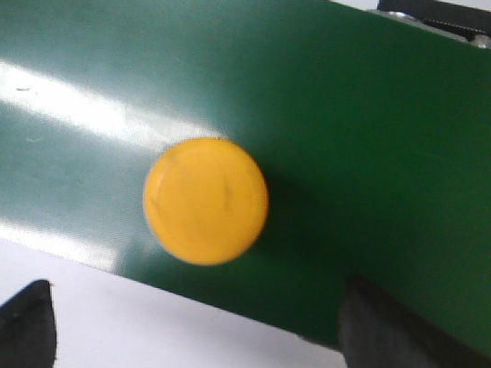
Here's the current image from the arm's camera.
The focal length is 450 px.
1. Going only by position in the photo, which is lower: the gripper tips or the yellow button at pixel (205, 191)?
the gripper tips
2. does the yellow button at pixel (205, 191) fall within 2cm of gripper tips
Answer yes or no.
no
